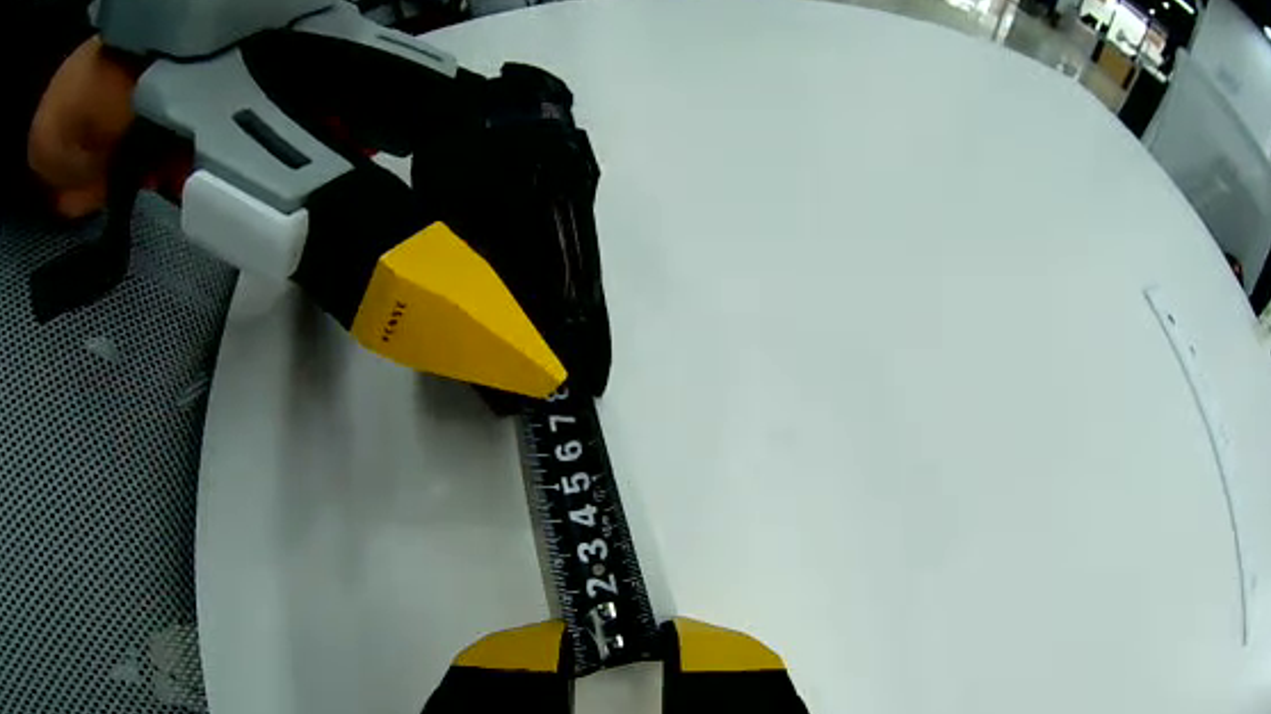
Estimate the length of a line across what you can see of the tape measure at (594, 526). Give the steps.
Actual size: about 2.3 cm
Edge pixels: (539, 542), (627, 517)
Size in pixels = sqrt((627 - 539)^2 + (542 - 517)^2) = 91 px
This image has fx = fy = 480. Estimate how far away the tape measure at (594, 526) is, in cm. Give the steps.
Distance from the camera = focal length * actual size / size in pixels = 480 * 2.3 / 91 = 12.1 cm
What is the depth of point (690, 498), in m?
0.14
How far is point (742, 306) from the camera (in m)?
0.17
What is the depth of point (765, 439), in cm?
14.9
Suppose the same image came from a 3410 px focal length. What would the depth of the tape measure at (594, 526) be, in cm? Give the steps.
Distance from the camera = focal length * actual size / size in pixels = 3410 * 2.3 / 91 = 86.2 cm
